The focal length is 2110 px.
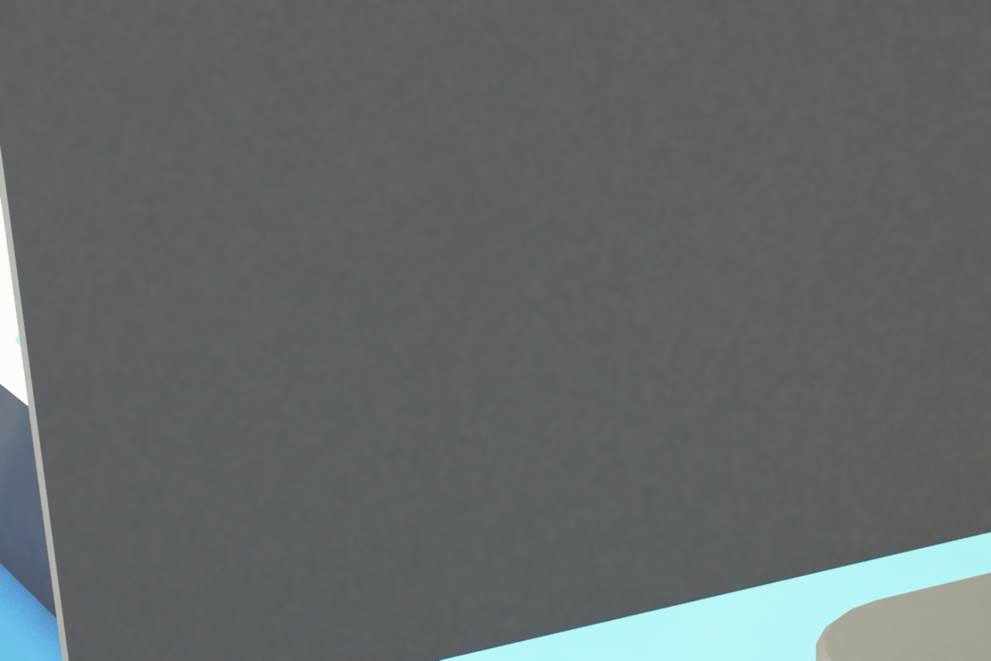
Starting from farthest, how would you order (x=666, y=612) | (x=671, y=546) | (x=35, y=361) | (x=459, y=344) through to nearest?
(x=666, y=612) → (x=671, y=546) → (x=459, y=344) → (x=35, y=361)

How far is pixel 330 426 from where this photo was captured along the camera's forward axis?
32.2cm

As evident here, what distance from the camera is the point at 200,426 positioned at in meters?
0.314

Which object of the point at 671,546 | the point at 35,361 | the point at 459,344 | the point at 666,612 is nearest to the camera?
the point at 35,361

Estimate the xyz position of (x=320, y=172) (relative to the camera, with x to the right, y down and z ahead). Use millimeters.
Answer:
(-25, -23, 307)

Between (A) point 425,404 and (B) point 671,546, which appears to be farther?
(B) point 671,546

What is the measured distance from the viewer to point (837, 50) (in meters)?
0.332

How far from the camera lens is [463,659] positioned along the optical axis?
0.488 metres

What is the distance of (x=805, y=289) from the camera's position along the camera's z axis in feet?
1.132

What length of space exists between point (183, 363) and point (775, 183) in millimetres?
98

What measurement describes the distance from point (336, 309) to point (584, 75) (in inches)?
2.02

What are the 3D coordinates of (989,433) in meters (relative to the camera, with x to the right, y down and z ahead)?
(0.086, 0.018, 0.369)

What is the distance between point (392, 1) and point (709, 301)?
0.244 ft

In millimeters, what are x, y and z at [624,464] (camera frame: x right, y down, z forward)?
(21, 22, 343)

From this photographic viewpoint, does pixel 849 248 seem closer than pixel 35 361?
No

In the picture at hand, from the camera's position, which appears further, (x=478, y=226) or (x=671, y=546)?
(x=671, y=546)

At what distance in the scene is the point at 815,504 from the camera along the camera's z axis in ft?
1.182

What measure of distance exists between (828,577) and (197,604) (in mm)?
233

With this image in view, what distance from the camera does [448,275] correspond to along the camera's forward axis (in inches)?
12.62

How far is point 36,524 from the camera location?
2.081 m

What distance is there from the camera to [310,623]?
0.332 m

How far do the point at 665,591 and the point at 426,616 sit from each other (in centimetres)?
4.3
